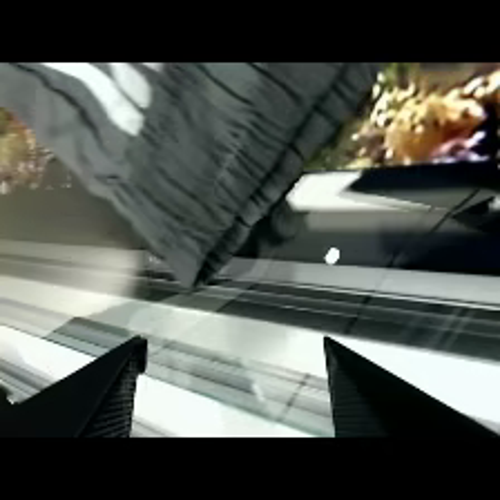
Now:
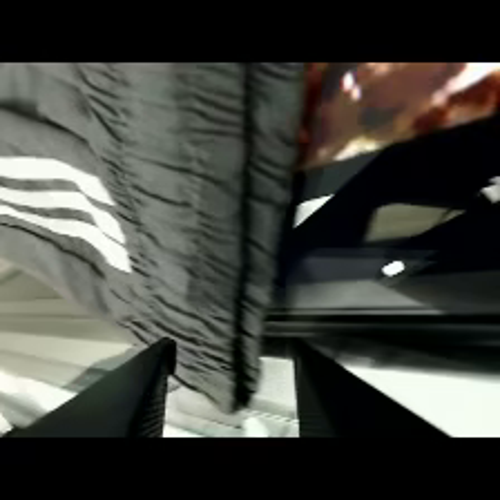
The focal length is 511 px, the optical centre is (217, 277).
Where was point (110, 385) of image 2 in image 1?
on the gripper
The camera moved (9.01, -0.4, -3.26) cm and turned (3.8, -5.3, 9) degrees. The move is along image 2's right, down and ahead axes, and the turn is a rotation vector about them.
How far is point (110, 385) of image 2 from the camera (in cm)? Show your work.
In image 1: it moves with the camera, so can't triangulate
Estimated depth ≈ 12.7 cm
